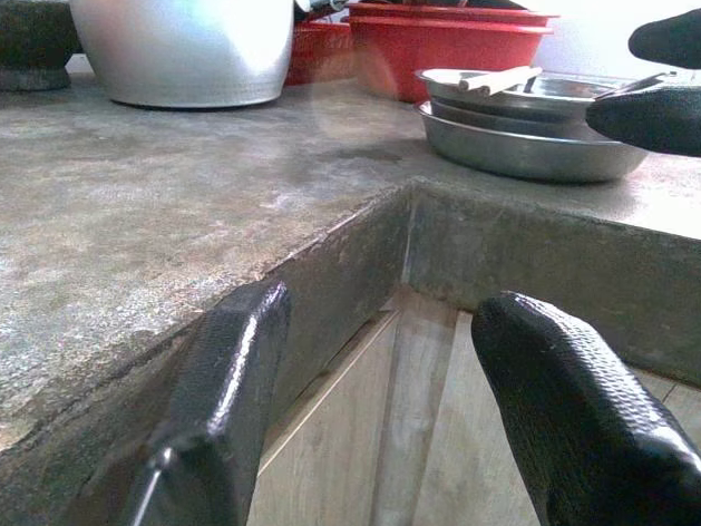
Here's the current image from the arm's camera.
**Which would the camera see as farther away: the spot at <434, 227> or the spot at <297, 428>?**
the spot at <434, 227>

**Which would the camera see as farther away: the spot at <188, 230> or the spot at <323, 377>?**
the spot at <323, 377>

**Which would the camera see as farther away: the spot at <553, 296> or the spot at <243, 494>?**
the spot at <553, 296>

